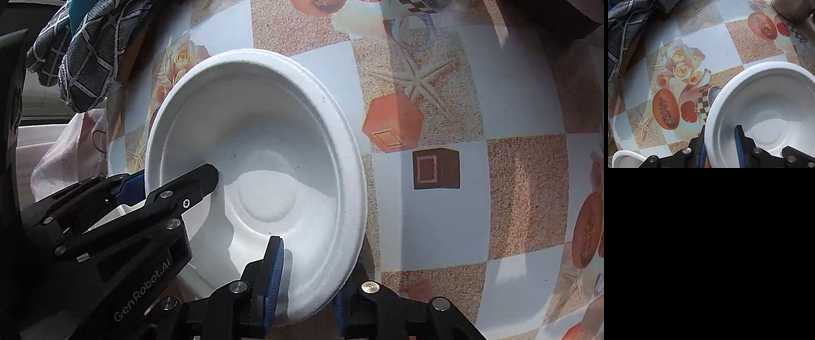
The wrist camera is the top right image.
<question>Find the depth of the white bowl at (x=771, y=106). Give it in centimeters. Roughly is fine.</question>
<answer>12</answer>
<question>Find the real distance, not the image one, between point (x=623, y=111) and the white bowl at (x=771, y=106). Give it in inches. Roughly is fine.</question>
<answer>9</answer>
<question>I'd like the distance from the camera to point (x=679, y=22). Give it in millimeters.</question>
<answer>152</answer>
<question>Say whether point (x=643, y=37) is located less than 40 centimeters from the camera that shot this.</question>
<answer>yes</answer>
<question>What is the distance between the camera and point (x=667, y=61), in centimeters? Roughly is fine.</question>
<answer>14</answer>
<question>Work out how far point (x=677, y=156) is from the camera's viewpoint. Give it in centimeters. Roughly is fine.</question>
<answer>7</answer>
